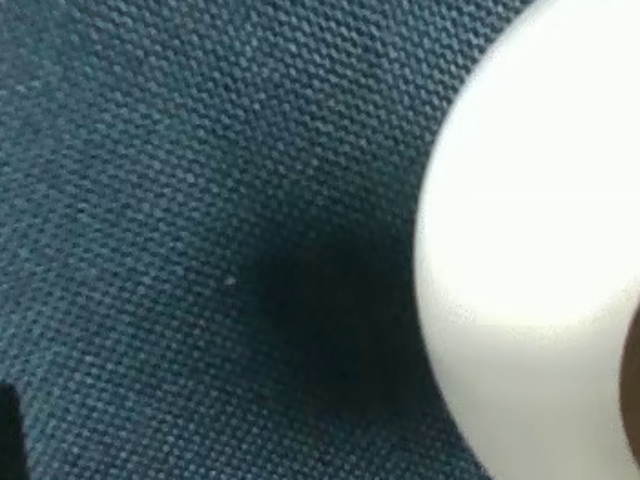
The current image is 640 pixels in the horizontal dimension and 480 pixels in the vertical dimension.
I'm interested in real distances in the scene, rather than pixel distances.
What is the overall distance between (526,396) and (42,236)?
84 mm

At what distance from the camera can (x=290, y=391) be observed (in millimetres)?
182

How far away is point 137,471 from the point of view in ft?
0.617

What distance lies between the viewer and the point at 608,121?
10.9 cm

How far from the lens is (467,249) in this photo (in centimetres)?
12.6

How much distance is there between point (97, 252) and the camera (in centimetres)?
17.4

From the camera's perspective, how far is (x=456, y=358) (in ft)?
0.429

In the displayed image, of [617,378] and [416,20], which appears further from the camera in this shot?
[416,20]

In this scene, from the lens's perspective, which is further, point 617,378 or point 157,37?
point 157,37

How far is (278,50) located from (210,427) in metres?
0.064

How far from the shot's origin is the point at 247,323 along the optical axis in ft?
0.583

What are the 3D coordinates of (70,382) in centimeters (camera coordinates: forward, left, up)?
(18.2, 4.0, -2.3)

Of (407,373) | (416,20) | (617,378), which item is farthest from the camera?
(407,373)

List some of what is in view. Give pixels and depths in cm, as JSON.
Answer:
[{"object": "teapot", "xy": [597, 179], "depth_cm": 11.0}]

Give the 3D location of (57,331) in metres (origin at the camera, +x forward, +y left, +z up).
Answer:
(0.179, 0.041, -0.014)

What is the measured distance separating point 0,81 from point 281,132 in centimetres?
4.2

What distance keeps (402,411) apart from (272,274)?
32 millimetres

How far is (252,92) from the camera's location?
16.4cm
